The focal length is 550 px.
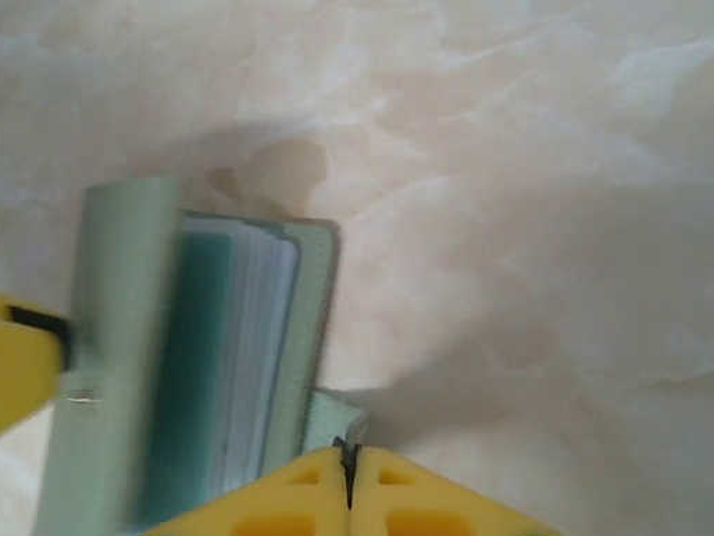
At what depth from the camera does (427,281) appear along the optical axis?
0.424 ft

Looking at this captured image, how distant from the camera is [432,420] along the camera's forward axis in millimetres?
126

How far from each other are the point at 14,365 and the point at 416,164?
0.320 feet

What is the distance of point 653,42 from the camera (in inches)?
4.40

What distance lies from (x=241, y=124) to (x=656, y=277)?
0.113 m

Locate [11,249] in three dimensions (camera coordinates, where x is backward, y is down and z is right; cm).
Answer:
(-20.1, -0.7, -12.9)

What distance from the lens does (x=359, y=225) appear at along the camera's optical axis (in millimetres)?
138

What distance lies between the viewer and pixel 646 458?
0.107 meters

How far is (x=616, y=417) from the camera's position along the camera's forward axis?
0.110 m

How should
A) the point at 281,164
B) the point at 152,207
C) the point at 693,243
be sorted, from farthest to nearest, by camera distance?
1. the point at 281,164
2. the point at 152,207
3. the point at 693,243

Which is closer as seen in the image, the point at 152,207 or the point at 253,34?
the point at 152,207

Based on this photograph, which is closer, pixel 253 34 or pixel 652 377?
pixel 652 377

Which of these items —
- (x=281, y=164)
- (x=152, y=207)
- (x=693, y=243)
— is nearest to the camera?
(x=693, y=243)

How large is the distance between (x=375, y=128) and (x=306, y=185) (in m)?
0.024

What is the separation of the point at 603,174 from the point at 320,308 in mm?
72

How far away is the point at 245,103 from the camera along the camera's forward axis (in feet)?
0.515

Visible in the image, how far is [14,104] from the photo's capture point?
0.679 ft

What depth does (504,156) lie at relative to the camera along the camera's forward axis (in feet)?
0.405

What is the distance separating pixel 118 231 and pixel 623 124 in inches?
4.80

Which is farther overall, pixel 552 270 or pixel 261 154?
pixel 261 154

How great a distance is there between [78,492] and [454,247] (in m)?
0.114

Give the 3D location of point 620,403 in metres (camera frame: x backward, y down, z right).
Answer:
(-0.110, 0.027, 0.053)

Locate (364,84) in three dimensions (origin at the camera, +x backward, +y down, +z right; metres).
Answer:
(-0.140, -0.047, 0.002)
